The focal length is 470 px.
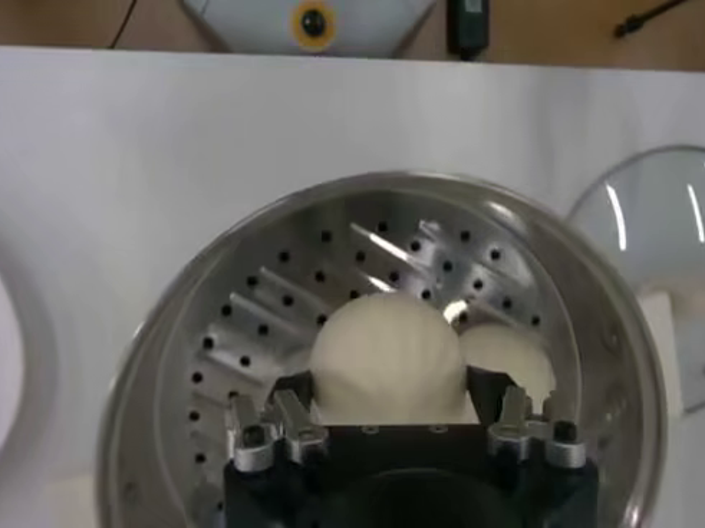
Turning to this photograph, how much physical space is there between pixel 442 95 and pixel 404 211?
0.207 metres

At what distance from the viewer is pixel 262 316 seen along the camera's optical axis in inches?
11.46

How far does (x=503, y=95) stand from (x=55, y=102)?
15.64 inches

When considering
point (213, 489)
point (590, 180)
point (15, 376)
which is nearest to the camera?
point (213, 489)

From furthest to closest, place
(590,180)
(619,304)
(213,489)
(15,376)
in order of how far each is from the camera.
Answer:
(590,180) > (15,376) > (213,489) > (619,304)

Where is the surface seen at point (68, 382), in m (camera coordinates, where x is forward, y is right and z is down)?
(0.426, -0.253, 0.105)

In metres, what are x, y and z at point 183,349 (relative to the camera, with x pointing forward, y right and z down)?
(0.286, -0.101, 0.051)

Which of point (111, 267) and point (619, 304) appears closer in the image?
point (619, 304)

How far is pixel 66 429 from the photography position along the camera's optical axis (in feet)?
1.411

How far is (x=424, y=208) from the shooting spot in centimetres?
29.5

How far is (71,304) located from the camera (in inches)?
16.51

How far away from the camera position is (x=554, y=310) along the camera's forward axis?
1.019 ft

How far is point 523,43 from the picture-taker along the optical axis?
1164 mm

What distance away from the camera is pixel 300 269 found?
0.950 ft

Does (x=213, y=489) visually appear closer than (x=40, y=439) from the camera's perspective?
Yes

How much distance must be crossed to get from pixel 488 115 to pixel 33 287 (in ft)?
1.443

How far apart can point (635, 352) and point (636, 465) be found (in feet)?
0.224

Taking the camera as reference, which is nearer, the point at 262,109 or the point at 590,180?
the point at 262,109

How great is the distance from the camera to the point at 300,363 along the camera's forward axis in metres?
0.298

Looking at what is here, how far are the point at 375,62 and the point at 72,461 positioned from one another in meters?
0.457

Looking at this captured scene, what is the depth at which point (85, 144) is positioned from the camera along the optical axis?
0.408 m

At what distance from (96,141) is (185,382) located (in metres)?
0.241

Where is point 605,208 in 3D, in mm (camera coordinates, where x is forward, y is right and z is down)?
(471, 258, -56)
